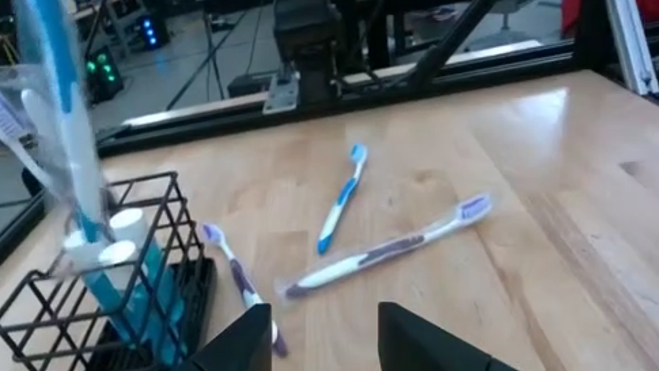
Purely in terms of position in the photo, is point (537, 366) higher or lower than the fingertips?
Point (537, 366) is lower in the photo.

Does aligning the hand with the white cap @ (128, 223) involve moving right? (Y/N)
N

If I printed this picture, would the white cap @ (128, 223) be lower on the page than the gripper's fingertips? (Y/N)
N.

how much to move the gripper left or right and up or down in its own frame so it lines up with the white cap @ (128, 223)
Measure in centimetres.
The gripper should go 10.7 centimetres to the left and 3.0 centimetres down.

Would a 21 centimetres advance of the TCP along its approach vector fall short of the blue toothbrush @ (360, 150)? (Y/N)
Y

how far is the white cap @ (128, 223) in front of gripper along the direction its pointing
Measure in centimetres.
16.9 centimetres along the approach axis.

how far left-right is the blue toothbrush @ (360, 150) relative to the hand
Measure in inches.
Estimate: 3.1 inches to the right.

